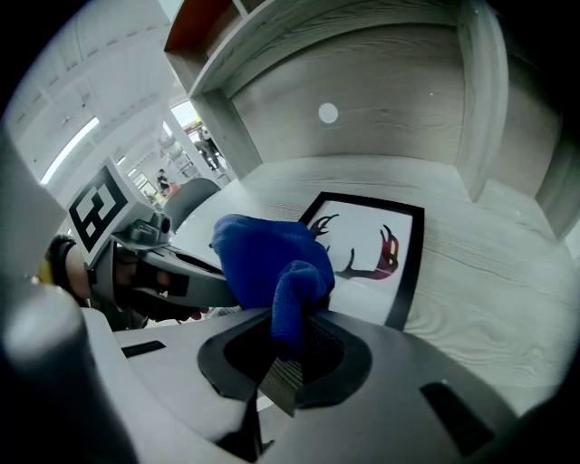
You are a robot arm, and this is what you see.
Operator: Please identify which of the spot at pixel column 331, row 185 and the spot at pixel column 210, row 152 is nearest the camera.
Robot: spot at pixel column 331, row 185
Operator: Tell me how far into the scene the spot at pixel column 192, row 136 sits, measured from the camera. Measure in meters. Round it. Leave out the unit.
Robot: 2.7
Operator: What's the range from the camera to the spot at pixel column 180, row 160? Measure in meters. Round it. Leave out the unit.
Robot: 2.9
